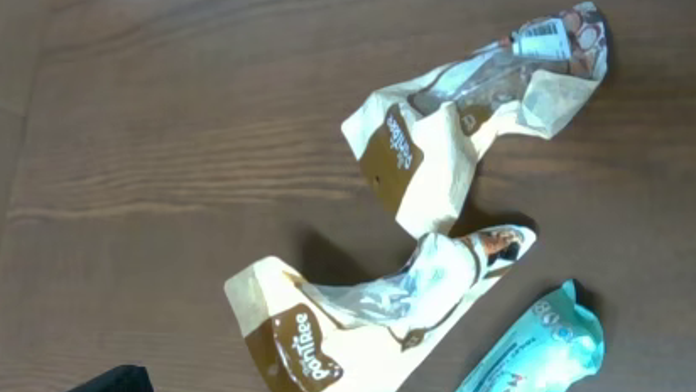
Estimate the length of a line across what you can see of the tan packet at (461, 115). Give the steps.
Actual size: about 22.2 cm
Opposite edges: (376, 193), (588, 2)
Size in pixels = sqrt((588 - 376)^2 + (193 - 2)^2) = 285 px
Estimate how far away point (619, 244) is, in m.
0.379
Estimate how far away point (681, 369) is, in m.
0.347
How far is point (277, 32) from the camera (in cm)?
53.9
